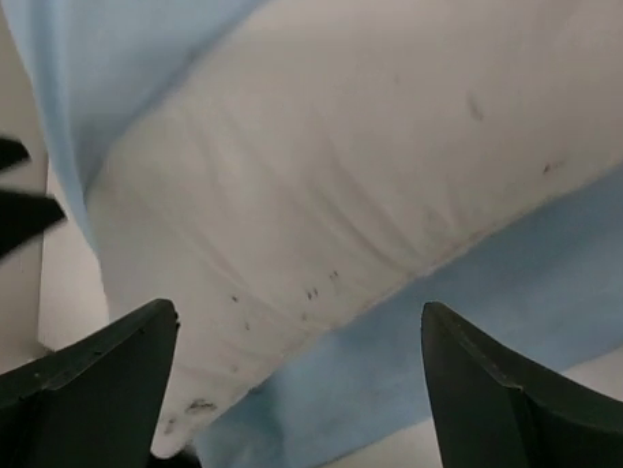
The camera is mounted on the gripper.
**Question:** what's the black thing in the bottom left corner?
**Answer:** a gripper finger

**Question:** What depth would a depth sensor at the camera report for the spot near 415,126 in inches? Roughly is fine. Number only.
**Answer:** 9

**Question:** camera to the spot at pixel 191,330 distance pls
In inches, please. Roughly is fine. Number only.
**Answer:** 11

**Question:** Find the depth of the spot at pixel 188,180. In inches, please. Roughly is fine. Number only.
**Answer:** 10

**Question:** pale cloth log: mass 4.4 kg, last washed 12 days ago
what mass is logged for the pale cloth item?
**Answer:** The logged mass is 4.4 kg.

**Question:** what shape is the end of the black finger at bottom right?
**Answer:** blunt with rounded corners

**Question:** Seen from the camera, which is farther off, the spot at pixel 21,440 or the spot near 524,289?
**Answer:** spot near 524,289

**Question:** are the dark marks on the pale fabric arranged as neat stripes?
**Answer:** No, the dark marks are small scattered specks and smudges.

